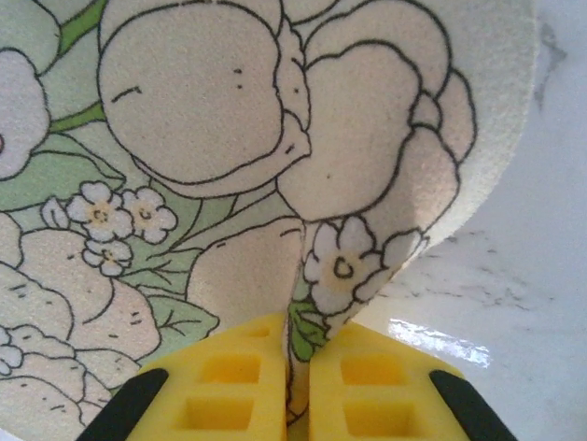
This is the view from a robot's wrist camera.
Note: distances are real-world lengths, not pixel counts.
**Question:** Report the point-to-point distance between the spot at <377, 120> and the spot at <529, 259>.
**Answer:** 53 mm

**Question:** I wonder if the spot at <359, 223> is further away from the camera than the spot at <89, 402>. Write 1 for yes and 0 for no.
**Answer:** 0

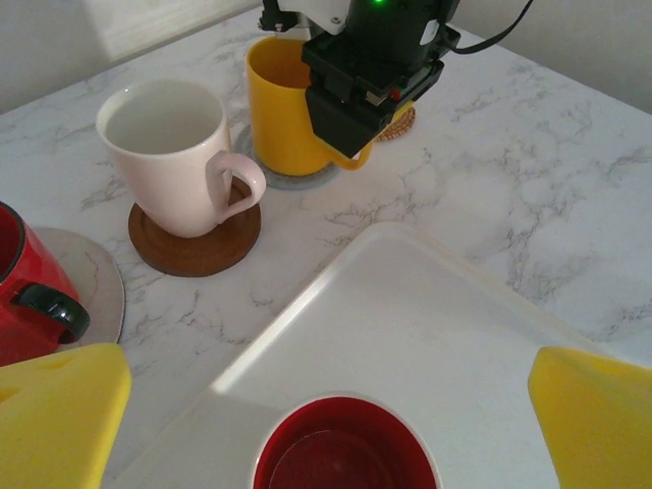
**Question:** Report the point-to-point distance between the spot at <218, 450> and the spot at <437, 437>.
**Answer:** 139 mm

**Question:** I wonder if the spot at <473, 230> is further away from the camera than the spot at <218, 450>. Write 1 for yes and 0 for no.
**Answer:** 1

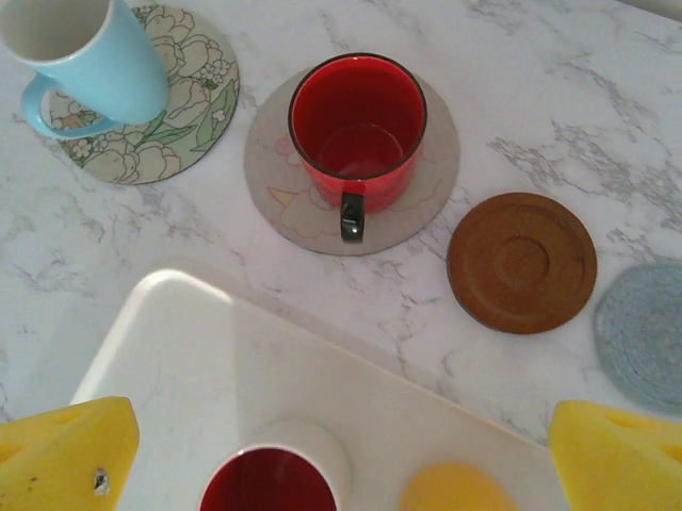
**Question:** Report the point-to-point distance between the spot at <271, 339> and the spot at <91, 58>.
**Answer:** 232 mm

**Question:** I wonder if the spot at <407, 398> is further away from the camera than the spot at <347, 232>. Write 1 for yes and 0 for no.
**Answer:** 1

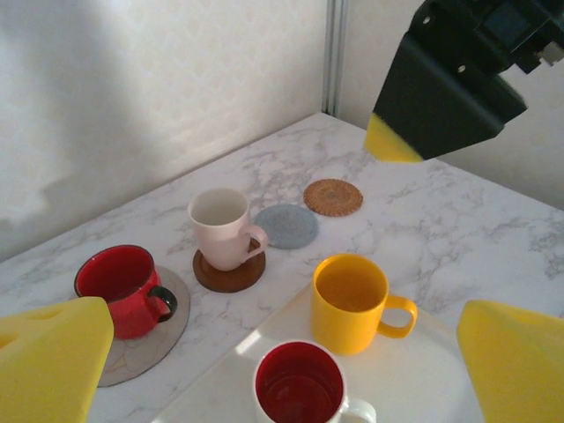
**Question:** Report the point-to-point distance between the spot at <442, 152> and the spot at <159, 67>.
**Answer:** 543 mm

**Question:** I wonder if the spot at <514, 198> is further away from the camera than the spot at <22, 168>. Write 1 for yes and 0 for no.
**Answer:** 1

